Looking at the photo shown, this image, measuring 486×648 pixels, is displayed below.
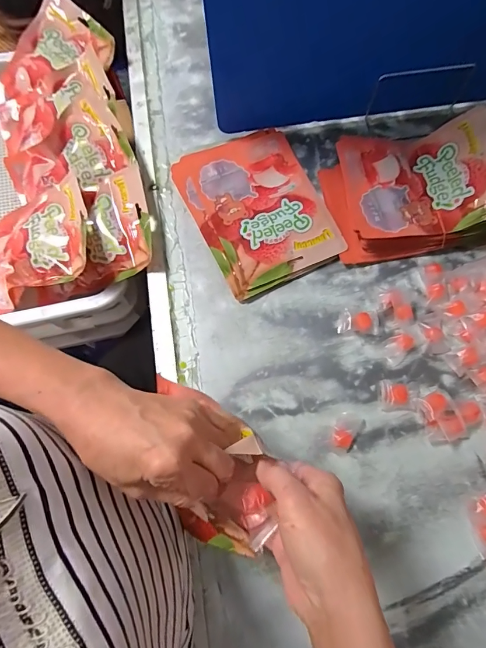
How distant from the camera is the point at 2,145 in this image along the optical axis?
645 millimetres

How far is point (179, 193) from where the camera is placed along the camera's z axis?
538 mm

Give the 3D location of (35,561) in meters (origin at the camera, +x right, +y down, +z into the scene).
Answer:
(-0.116, 0.134, 0.212)

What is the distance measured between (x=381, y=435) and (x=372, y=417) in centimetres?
2.3

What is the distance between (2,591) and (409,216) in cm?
52.5

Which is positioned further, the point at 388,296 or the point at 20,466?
the point at 388,296

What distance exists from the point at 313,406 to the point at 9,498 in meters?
0.310

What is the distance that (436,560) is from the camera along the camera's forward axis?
37.8cm

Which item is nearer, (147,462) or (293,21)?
(147,462)

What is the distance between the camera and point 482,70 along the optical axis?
601 mm

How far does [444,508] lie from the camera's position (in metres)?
0.395

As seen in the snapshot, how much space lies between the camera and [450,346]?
0.452 m

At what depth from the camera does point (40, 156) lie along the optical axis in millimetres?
591

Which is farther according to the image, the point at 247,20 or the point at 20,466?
the point at 247,20

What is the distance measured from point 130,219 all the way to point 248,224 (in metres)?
0.159

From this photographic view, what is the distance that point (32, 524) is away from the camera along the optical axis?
0.221m

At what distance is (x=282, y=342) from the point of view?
0.463 meters

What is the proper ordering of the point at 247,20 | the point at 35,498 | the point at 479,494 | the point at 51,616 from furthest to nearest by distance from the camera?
the point at 247,20 → the point at 479,494 → the point at 35,498 → the point at 51,616

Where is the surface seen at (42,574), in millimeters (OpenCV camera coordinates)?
(-111, 141, 210)

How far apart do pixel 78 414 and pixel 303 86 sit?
0.601m

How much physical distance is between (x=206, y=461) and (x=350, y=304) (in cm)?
30.5

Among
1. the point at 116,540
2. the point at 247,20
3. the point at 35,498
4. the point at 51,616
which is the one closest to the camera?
the point at 51,616

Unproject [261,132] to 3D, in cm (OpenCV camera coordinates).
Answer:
(3.0, -28.7, 55.7)
